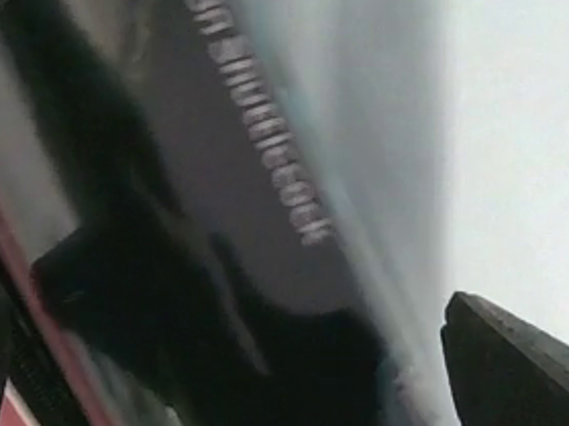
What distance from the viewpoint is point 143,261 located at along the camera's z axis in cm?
14.9

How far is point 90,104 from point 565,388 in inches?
3.63

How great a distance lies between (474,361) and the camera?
5.35 inches

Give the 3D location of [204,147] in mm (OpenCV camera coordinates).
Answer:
(-15, -12, 147)

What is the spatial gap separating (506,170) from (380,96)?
3.7 centimetres

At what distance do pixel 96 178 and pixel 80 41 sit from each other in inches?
0.98

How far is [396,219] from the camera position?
0.665 feet

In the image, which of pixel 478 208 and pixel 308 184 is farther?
pixel 478 208

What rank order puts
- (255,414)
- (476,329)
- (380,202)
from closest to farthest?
(476,329) → (255,414) → (380,202)

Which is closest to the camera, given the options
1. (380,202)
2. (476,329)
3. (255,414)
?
(476,329)

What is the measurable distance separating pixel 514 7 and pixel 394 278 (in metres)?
0.07

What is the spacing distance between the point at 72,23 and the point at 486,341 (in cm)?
9.0

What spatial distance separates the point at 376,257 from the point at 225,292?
63 millimetres

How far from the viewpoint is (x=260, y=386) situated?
15.4cm

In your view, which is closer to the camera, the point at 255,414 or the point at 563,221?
the point at 255,414

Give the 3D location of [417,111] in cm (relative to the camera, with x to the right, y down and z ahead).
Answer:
(3.2, -2.5, 19.9)

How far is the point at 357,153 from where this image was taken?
0.654ft

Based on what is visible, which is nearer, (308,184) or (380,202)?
(308,184)

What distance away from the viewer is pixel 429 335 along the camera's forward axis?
0.21 meters

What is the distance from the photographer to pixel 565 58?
0.657ft

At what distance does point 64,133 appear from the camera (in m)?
0.14

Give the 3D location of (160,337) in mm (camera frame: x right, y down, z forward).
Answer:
(-24, 24, 153)

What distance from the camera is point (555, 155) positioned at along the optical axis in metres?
0.20
